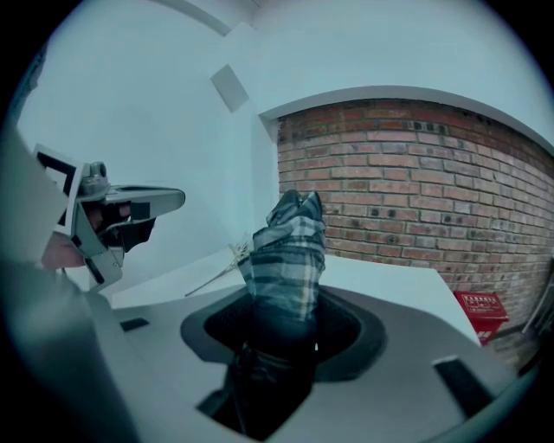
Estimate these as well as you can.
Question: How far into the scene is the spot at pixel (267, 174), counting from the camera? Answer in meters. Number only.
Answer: 0.695

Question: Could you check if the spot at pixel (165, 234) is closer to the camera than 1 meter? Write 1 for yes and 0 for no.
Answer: 1

